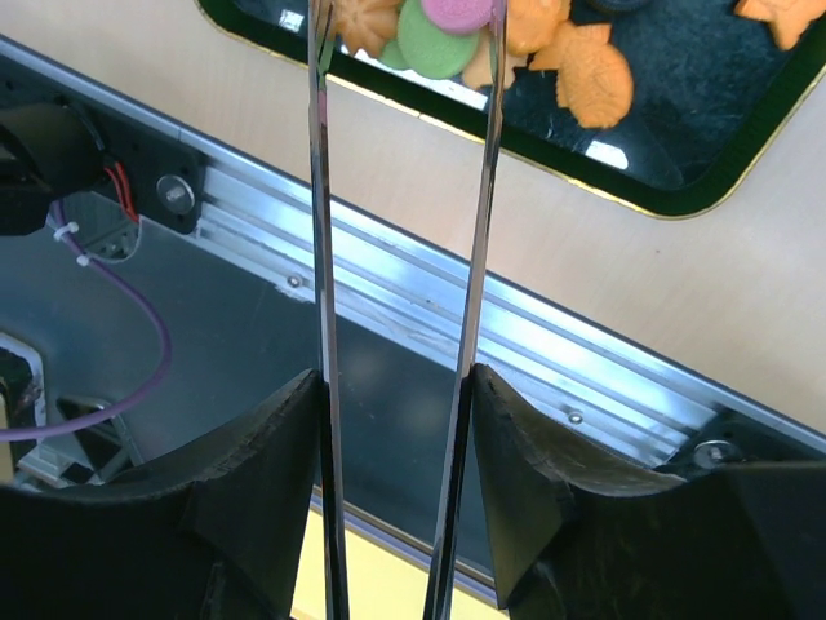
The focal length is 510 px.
Query: How far would my fingertips travel in a straight line to get to the dark tray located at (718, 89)?
Result: About 9.0 inches.
